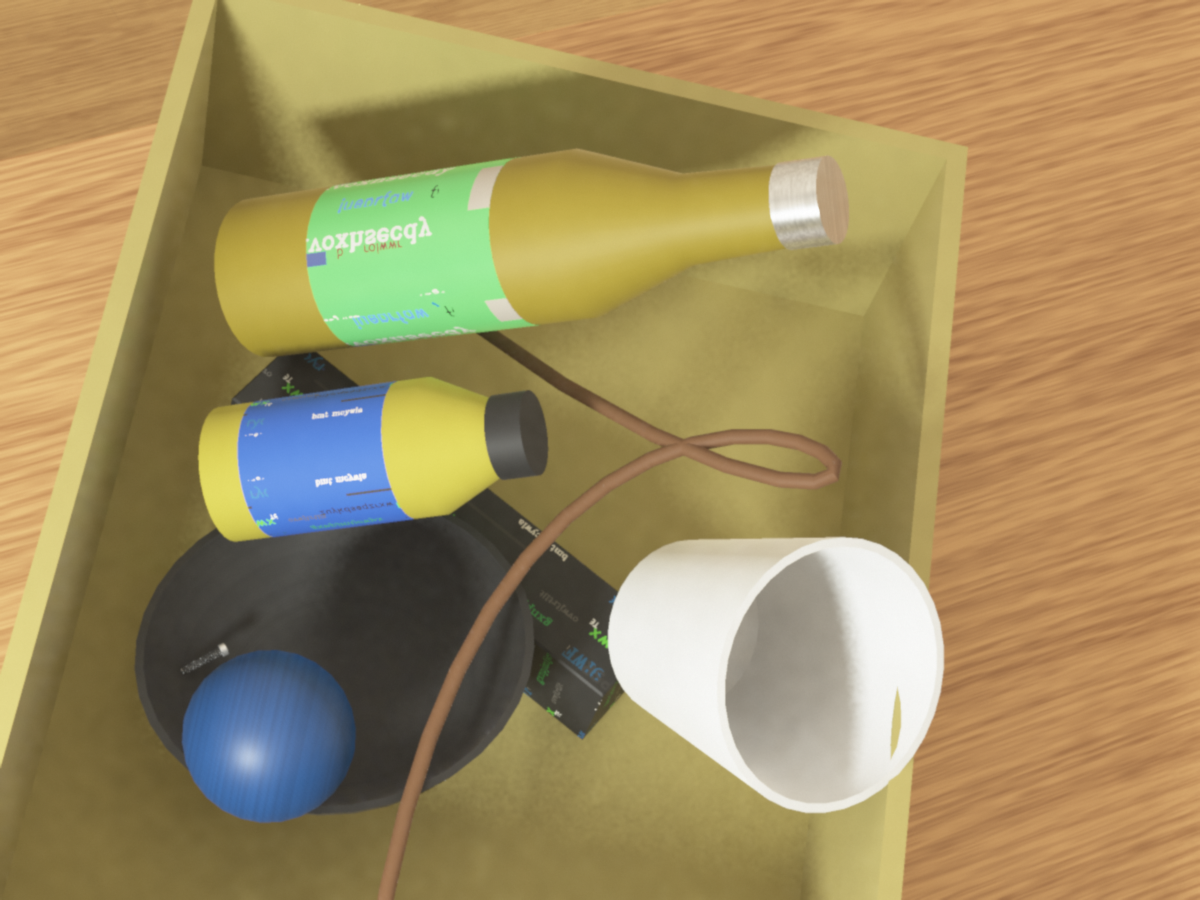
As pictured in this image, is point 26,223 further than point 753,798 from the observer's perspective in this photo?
Yes

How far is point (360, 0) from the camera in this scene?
2247 mm

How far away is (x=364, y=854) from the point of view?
950mm

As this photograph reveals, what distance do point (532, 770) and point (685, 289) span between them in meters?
0.229

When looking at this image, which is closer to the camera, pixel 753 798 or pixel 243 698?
pixel 243 698

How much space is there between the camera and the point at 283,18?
987 millimetres

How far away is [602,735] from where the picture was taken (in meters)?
0.990

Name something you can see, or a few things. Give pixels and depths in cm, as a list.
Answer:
- bolt (205,658): 93.1 cm

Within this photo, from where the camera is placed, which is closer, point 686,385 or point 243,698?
point 243,698

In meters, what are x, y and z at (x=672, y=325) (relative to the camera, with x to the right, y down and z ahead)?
(0.030, -0.052, 1.084)

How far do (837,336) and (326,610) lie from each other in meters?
0.263

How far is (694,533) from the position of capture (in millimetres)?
1039

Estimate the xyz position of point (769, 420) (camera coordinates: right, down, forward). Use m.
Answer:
(0.070, -0.012, 1.071)

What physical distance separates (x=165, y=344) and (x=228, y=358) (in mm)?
25

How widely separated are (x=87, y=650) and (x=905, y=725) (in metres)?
0.306

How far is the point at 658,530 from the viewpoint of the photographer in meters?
1.036

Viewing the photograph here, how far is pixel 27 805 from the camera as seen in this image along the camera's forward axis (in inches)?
36.80

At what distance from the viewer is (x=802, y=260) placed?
1075mm
